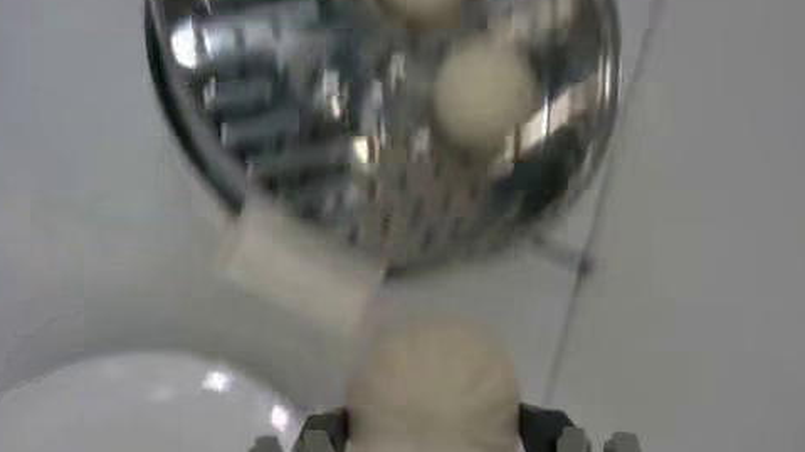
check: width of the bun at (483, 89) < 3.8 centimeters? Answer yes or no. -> No.
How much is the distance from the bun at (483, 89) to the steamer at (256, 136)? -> Around 14.7 centimeters.
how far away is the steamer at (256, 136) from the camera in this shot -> That's 34.3 centimeters.
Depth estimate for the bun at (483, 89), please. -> It's about 35.7 centimeters away.
